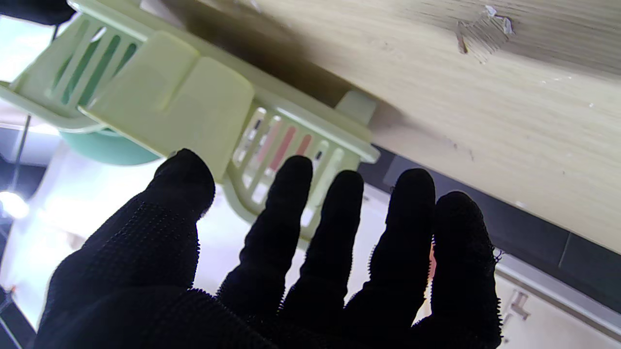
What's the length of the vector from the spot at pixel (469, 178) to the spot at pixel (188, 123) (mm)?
about 444 millimetres
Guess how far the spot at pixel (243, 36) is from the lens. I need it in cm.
about 32.8 centimetres
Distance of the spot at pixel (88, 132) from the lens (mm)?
about 294 millimetres
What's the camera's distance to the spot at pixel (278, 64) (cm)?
about 36.8 centimetres
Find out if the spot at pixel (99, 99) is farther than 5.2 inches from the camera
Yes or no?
yes
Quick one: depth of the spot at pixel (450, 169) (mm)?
about 452 millimetres
